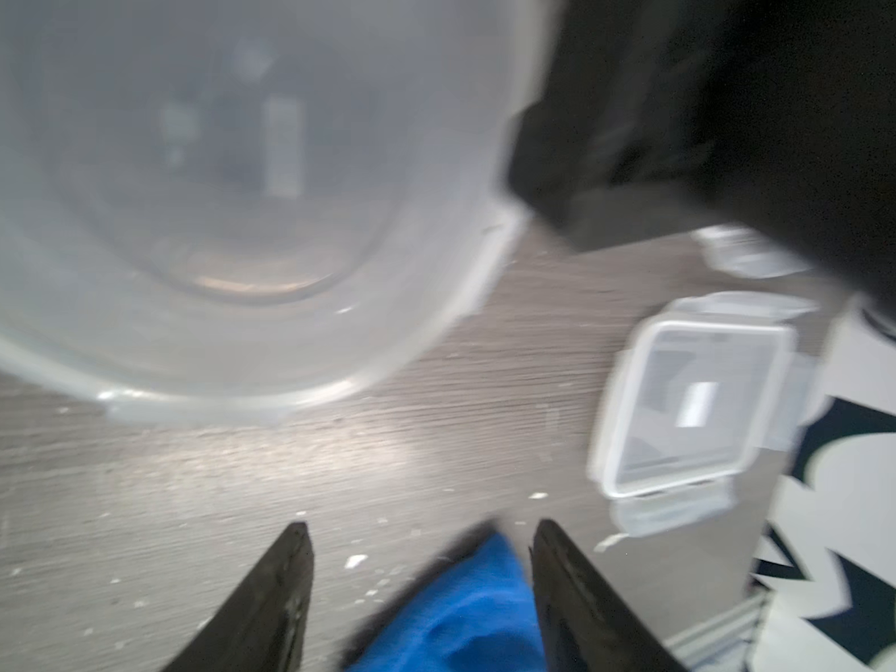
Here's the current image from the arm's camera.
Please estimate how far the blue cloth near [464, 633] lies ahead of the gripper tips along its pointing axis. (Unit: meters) 0.080 m.
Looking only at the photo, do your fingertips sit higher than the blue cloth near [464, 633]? Yes.
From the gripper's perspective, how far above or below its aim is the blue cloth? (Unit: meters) Down by 0.197 m.
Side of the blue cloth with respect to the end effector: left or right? Right.
